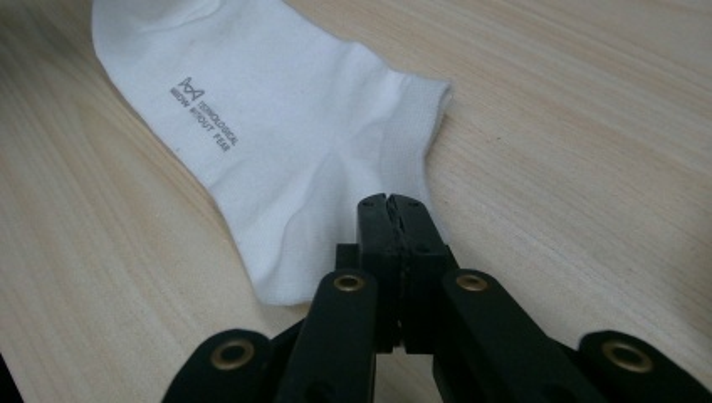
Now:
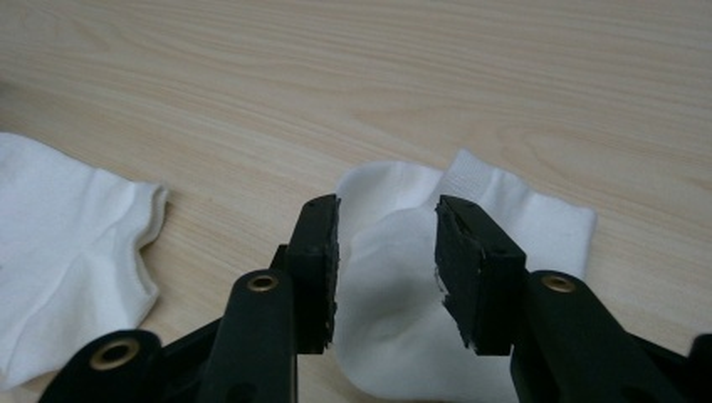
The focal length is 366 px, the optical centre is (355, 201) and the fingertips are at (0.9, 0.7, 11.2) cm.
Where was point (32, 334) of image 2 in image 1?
[299, 246]
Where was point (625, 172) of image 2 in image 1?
out of view
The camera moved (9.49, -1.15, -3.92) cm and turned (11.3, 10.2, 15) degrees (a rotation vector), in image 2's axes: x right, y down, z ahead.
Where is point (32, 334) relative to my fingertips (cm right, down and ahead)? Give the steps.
Match in image 1: (299, 246)
Lens distortion: small
With the camera's turn undone = (299, 246) rotated by (-11.3, -10.2, -15) degrees = (251, 349)
Disparity in x = 251 − 32 = 219 px
Pixels from centre = 251 − 355 = -104 px
Depth = (focal length × move right − pixels from centre × move ahead) / disparity = (366 × 9.49 − (-104) × (-3.92)) / 219 = (3473.34 − 407.68) / 219 = 3065.66 / 219 = 14.0 cm
Right of the camera = (x − centre x) × depth / focal length = (32 − 355) × 14.0 / 366 = -12.4 cm
Down from the camera = (y − centre y) × depth / focal length = (334 − 201) × 14.0 / 366 = 5.1 cm
From the fingertips = (right, down, depth) − fingertips = (-12.4, 5.1, 14.0) − (0.9, 0.7, 11.2) = (-13.3, 4.4, 2.8) cm
Is that point where the fingertips would close? no
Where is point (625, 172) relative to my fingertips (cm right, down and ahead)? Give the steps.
Match in image 1: out of view, so can't triangulate
Depth ≈ 16.3 cm
Right of the camera ≈ 12.2 cm
Down from the camera ≈ -1.3 cm
From the fingertips = (right, down, depth) − fingertips = (12.2, -1.3, 16.3) − (0.9, 0.7, 11.2) = (11.3, -2.0, 5.1) cm
Is that point where the fingertips would close? no
